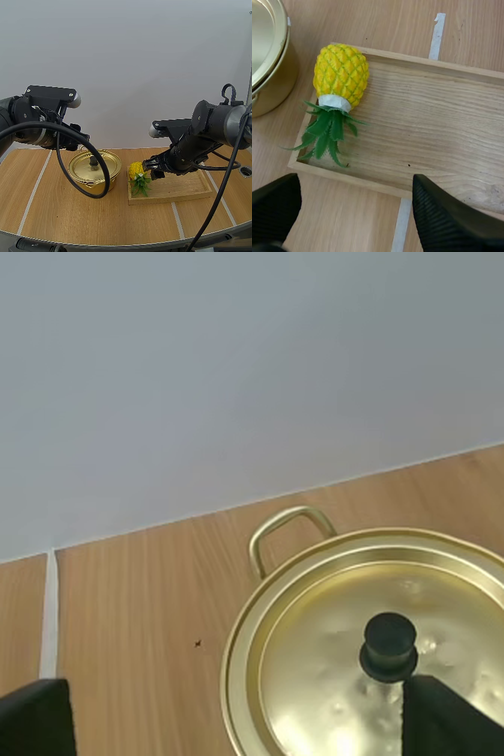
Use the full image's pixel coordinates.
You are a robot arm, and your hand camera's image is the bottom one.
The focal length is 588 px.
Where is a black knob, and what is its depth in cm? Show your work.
Position in the image: (388, 645)
Opposite edges: (388, 611), (388, 683)
Size in the image = 683 - 611 = 72 px
Real size ≈ 3.4 cm
Depth = focal length · real size / size in the image = 588 · 3.4 / 72 = 27.8 cm
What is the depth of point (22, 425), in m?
0.372
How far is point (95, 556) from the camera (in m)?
0.453
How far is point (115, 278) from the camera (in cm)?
31.3
